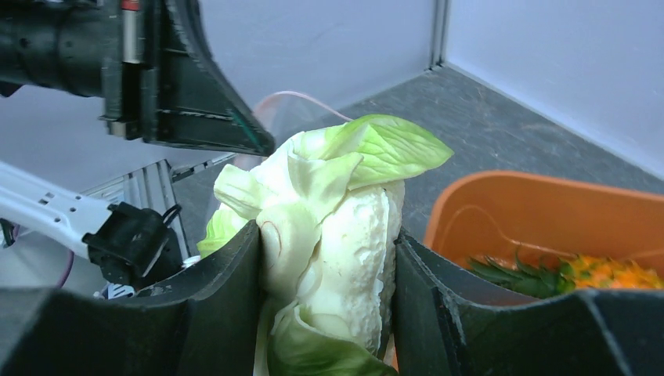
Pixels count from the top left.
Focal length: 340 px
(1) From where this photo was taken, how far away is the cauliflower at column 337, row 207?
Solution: The cauliflower at column 337, row 207 sits about 120 mm away.
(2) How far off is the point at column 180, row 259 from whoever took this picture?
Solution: About 530 mm.
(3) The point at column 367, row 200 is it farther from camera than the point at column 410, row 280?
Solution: yes
